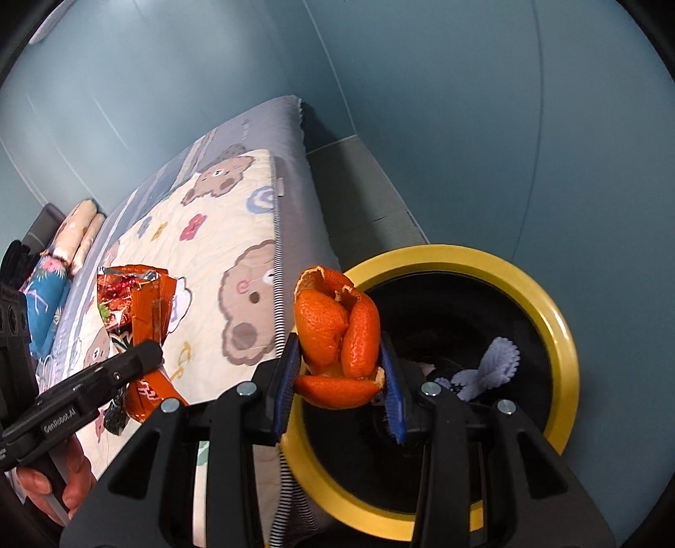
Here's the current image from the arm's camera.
[INFO] which farther the pale blue paper cup liner @ (497,367) or the curled orange peel @ (337,337): The pale blue paper cup liner
[INFO] excess range of point (439,199) relative to the wrapper @ (142,312): 503 millimetres
[INFO] camera depth of point (216,201): 522 millimetres
[INFO] viewer distance to point (414,323): 297 millimetres
